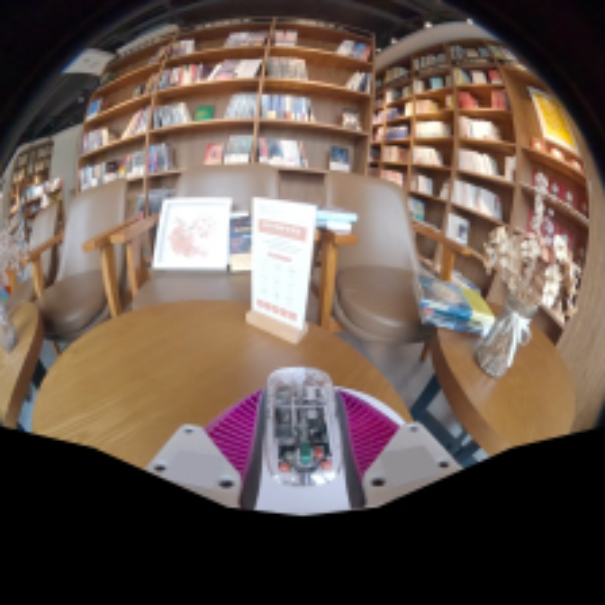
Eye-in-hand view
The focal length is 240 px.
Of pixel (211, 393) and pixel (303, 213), pixel (211, 393) is lower.
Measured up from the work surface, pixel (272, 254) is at 137 mm.
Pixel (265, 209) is 204 mm above the work surface.
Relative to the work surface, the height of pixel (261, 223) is 181 mm.
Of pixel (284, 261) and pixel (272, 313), pixel (284, 261) is higher.
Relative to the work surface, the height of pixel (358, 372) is 0 mm.
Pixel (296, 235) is 175 mm above the work surface.
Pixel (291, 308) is 55 mm above the work surface.
